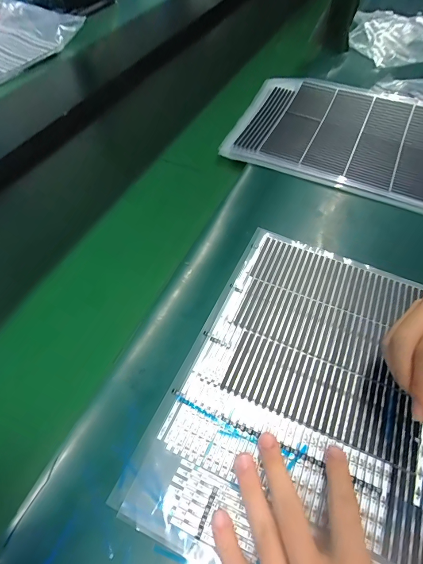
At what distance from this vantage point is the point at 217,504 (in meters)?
0.226

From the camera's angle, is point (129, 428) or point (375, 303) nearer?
point (129, 428)

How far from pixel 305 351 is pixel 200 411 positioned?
0.370 ft

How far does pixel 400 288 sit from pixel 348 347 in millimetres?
103

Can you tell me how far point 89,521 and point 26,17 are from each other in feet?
3.349

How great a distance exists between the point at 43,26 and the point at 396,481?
1054mm

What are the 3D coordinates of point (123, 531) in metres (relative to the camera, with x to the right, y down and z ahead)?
(-0.062, 0.177, 0.219)

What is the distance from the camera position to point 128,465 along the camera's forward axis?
0.799 ft

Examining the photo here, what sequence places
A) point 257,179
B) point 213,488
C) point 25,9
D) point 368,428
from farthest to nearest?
point 25,9, point 257,179, point 368,428, point 213,488

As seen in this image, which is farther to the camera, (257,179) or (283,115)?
(283,115)

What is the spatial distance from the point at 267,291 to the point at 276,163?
0.709ft

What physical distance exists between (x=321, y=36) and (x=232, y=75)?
439mm

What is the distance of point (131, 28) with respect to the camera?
1.130 metres

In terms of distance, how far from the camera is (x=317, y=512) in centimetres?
22.3

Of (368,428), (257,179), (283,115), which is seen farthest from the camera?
(283,115)

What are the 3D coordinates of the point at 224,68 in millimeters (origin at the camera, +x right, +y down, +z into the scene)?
(46, -724, 1123)

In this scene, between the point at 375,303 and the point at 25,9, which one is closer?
the point at 375,303

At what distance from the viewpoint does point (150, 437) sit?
0.835ft

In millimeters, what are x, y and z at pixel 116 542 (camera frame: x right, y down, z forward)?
(-66, 182, 216)

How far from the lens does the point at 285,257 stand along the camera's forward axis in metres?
0.366

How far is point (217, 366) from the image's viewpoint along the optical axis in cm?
28.8

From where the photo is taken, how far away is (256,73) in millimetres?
1043

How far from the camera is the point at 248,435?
25.4 centimetres
